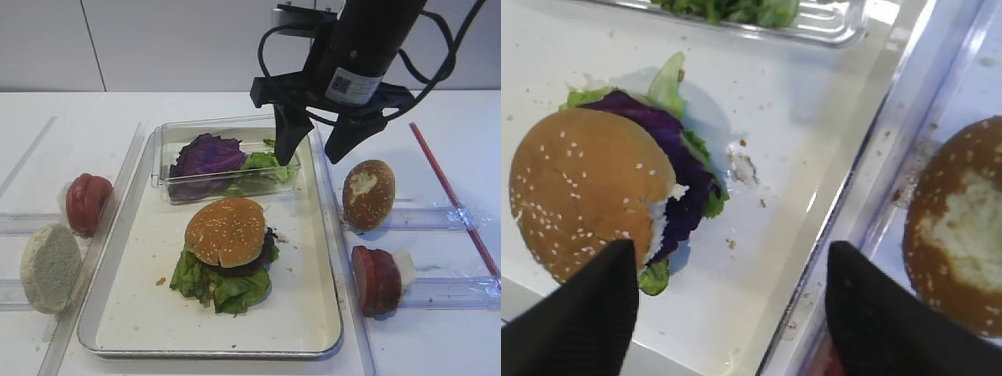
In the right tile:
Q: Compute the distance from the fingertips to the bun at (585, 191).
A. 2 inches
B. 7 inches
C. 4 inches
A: C.
